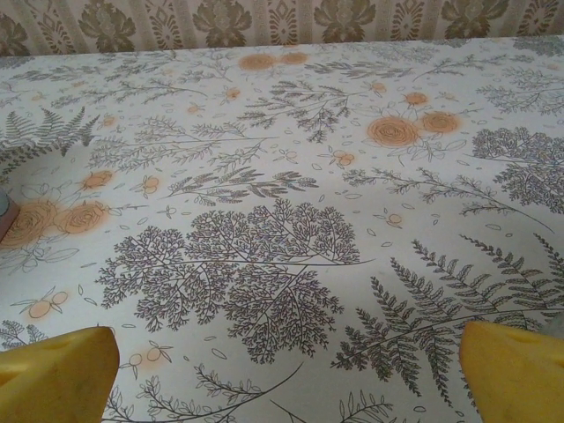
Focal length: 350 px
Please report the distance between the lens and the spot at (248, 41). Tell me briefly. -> Roughly 41.6 cm from the viewpoint.
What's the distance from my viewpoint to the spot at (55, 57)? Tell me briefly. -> Roughly 42.0 cm.
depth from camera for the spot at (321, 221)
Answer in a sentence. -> That's 22.2 cm.
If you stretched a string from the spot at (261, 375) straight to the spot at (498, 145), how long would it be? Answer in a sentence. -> They're about 23.7 cm apart.
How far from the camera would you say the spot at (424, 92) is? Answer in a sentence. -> It's roughly 31.5 cm from the lens.
